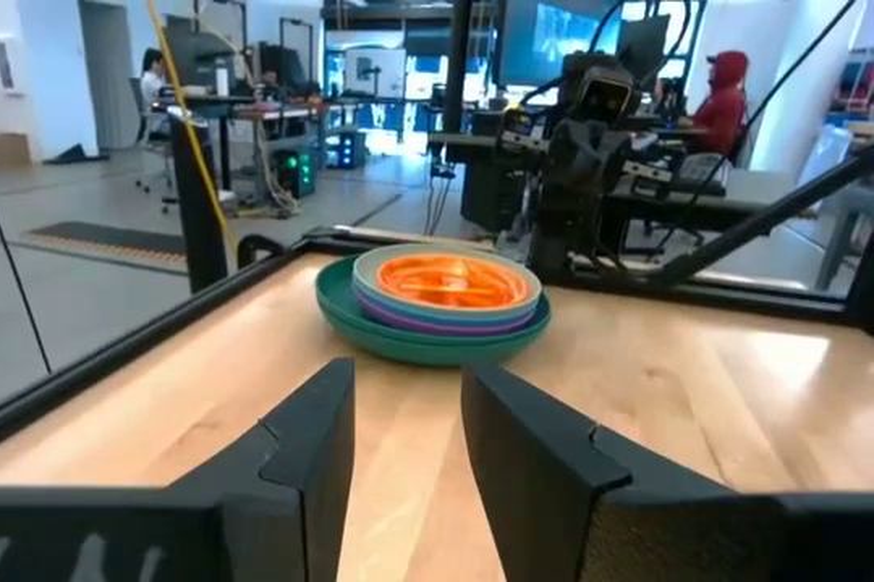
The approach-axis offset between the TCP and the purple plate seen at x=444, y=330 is 35.0cm.
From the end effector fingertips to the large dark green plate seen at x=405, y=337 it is 37.2cm.
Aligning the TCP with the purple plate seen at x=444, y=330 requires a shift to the right.
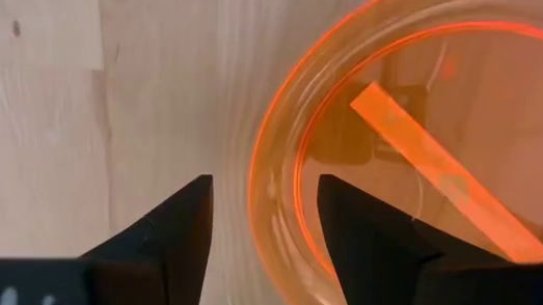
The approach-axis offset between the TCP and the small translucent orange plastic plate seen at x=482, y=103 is 2.2cm.
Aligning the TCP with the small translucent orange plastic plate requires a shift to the right.
